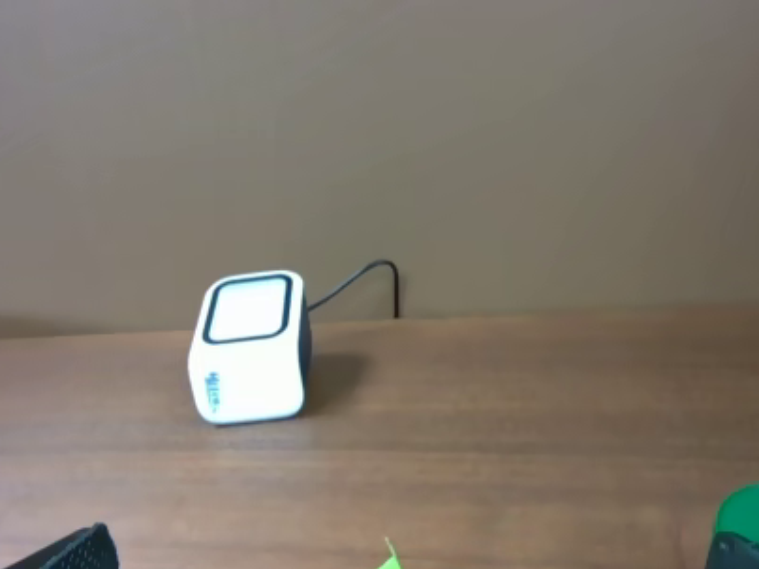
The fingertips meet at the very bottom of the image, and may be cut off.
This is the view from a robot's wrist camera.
Query: Relative to the hand, does the scanner fall on the left or right? Tell me briefly.
Result: Hmm, left.
Query: From where this photo was taken, how far away is the scanner? Tell me briefly.
Result: Depth: 48.2 cm.
